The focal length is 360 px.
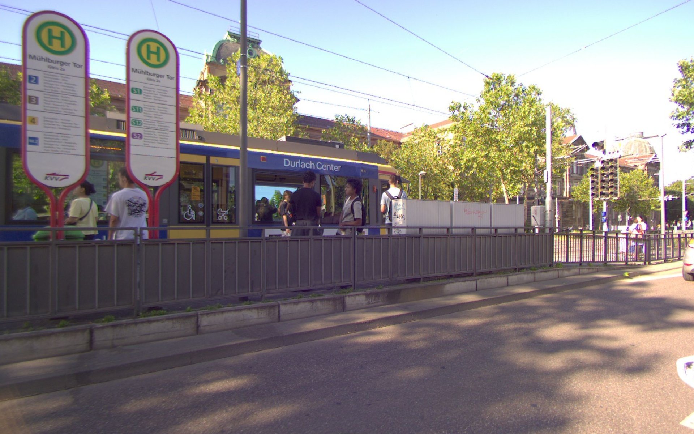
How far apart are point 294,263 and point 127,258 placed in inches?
77.6

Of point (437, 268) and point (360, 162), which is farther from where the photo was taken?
point (360, 162)

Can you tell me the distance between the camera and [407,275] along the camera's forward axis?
6075mm

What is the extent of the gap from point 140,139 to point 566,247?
945 centimetres

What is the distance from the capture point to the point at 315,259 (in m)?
5.12

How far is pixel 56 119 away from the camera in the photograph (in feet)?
12.1

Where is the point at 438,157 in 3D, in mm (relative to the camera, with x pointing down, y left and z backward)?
(-6618, -9956, -39646)

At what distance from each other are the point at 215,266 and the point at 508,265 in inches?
236

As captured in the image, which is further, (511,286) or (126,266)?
(511,286)

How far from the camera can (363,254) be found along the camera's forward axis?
556 cm

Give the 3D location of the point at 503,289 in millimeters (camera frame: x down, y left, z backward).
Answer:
(1267, -2914, -6733)

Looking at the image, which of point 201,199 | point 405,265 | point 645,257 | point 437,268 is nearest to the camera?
point 405,265

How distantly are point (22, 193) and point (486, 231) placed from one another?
23.8ft

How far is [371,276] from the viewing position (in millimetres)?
5630

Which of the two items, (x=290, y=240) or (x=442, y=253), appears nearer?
(x=290, y=240)

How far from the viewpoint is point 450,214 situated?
6.84 m

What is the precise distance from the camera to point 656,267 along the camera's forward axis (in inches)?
424

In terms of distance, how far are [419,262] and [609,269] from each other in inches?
261

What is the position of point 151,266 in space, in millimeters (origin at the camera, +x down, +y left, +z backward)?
(500, 2225, -3989)

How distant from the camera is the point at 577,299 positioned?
6.59 m

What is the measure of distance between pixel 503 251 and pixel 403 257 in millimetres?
2796

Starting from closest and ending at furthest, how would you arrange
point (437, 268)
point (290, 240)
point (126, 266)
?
point (126, 266) < point (290, 240) < point (437, 268)

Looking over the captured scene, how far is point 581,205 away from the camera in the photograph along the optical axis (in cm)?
7610
